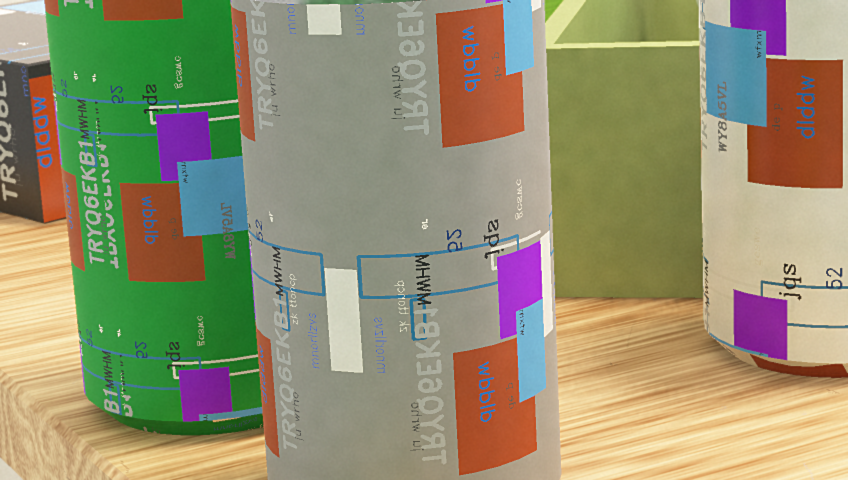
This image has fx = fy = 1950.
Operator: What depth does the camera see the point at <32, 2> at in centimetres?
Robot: It's roughly 84.4 cm from the lens.
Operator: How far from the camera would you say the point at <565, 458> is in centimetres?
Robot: Roughly 46.1 cm from the viewpoint.
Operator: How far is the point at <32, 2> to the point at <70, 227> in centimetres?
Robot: The distance is about 37.7 cm.
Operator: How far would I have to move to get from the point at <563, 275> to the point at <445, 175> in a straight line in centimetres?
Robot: Straight line: 19.5 cm.
